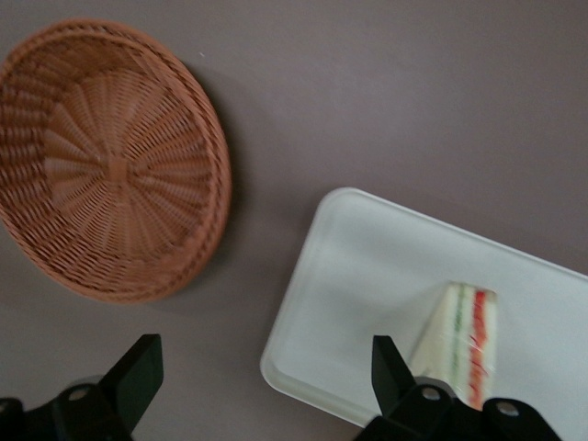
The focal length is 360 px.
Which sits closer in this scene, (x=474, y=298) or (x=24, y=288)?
(x=474, y=298)

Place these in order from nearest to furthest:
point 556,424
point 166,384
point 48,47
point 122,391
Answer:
point 122,391
point 48,47
point 556,424
point 166,384

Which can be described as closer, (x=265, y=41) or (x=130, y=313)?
(x=265, y=41)

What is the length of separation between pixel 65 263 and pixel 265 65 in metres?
0.325

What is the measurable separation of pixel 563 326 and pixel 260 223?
1.104ft

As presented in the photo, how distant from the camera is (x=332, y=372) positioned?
42.8 cm

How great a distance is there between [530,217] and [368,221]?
0.158 meters

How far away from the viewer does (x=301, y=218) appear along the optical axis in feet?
1.298

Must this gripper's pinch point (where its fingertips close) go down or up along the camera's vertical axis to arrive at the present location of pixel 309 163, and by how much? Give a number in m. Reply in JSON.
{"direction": "up", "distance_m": 0.119}

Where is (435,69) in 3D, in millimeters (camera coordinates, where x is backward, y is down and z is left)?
(-340, -150, -133)

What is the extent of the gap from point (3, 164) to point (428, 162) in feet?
1.532

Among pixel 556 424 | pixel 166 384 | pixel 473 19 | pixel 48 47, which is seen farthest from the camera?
pixel 166 384

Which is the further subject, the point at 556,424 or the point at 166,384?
the point at 166,384

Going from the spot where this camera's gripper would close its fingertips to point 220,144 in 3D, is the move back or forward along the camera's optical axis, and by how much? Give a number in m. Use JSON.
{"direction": "forward", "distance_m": 0.171}

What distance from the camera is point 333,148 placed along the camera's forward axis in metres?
0.373

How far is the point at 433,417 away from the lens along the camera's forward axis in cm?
9.3

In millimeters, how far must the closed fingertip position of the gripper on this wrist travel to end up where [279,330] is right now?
274

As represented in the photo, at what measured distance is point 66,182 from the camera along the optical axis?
0.428m

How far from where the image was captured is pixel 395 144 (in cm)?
36.1

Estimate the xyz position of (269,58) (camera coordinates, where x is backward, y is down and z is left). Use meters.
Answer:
(-0.366, -0.172, 0.028)

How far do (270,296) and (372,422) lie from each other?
343mm

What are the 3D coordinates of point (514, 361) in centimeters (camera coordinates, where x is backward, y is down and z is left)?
(-38.3, 14.7, -23.6)

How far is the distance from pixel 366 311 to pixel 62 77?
1.392 ft

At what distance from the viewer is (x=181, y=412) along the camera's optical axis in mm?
484

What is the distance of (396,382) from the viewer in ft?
0.370

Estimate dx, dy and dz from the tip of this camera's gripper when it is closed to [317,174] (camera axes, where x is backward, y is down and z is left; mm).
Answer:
(-219, -107, -34)

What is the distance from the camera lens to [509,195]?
35.1 centimetres
